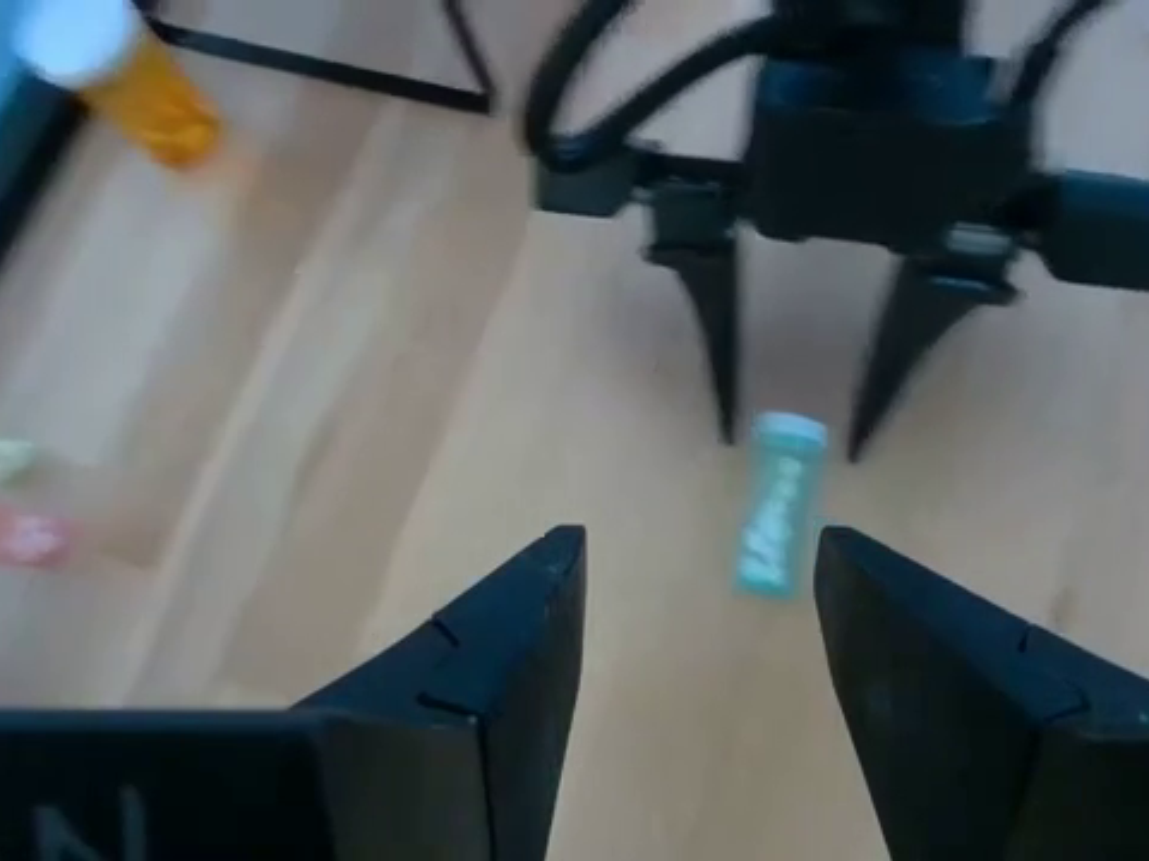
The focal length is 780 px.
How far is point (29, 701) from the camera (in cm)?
30.5
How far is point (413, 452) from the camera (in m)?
0.32
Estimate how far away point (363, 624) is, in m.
0.30
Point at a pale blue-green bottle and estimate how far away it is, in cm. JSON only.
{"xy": [790, 435], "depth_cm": 28.5}
